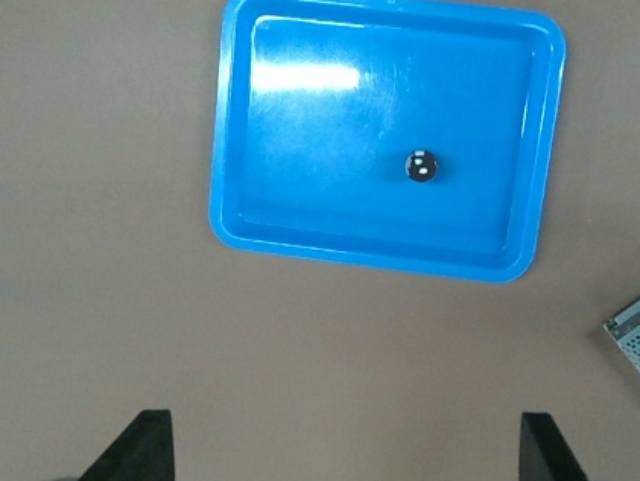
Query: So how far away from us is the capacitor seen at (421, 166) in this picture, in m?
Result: about 0.553 metres
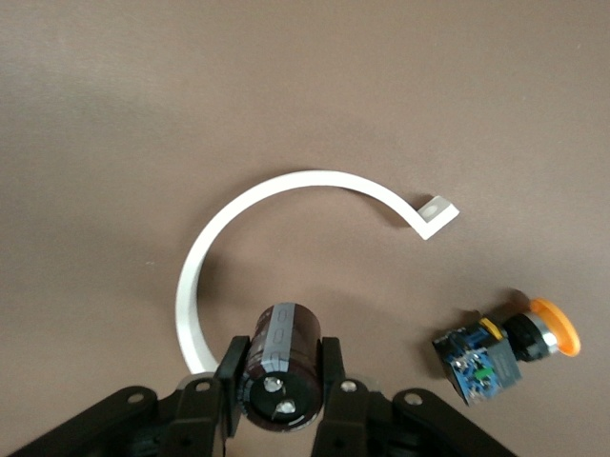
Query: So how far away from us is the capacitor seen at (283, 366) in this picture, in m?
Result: about 0.120 metres
